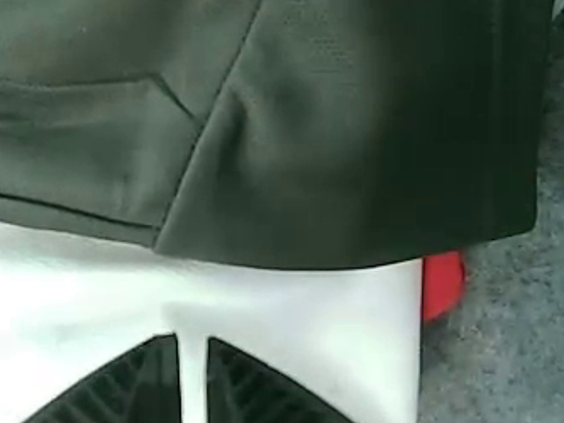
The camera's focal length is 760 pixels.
Let me know the depth of the topmost shirt near 109,5.

0.16 m.

Tell me the distance from the camera to pixel 5,173.

0.15 m.

If I'm looking through this camera, how far away is pixel 171,290?

0.17 m.

From where this photo was taken, how far away is pixel 265,313?

0.18 m.

distance from camera to pixel 524,54?

0.19 m.

